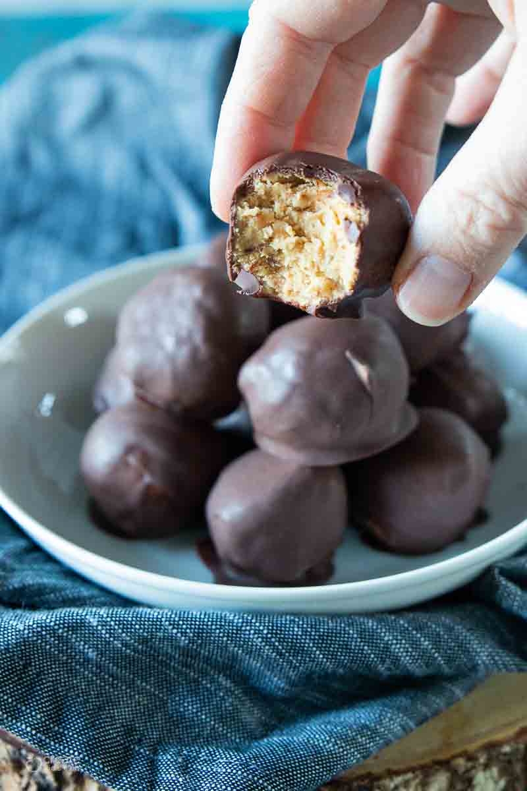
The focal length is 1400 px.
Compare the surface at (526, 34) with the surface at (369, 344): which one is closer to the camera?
the surface at (526, 34)
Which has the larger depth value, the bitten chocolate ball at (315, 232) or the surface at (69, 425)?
the surface at (69, 425)
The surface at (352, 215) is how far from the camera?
244 millimeters
